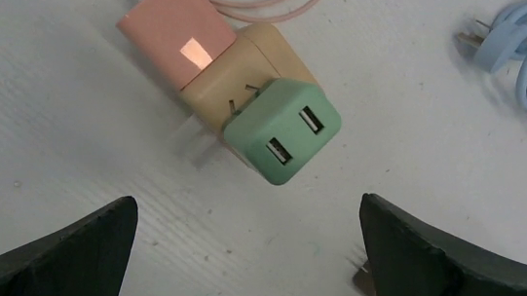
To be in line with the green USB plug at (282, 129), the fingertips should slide 14 mm to the right.
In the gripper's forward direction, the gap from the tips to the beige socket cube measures 67 mm.
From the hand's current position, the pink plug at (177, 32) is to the left.
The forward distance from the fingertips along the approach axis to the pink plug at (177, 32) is 75 mm.
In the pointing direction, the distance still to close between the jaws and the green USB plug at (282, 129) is 21 mm.
